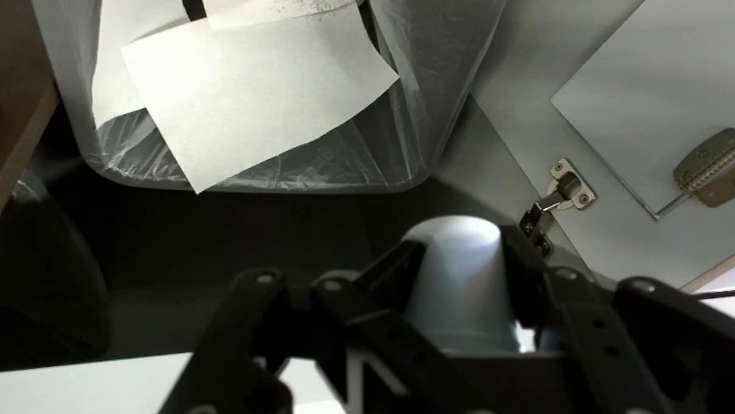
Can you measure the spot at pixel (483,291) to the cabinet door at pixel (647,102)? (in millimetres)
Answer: I get 313 mm.
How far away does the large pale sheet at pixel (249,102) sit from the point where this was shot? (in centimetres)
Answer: Estimated at 51.3 cm.
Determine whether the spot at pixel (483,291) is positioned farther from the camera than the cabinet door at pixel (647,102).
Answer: No
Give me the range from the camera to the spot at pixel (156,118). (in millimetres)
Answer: 483 mm from the camera.
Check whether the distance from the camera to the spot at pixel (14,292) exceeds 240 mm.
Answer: Yes
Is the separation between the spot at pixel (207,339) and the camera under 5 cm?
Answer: No
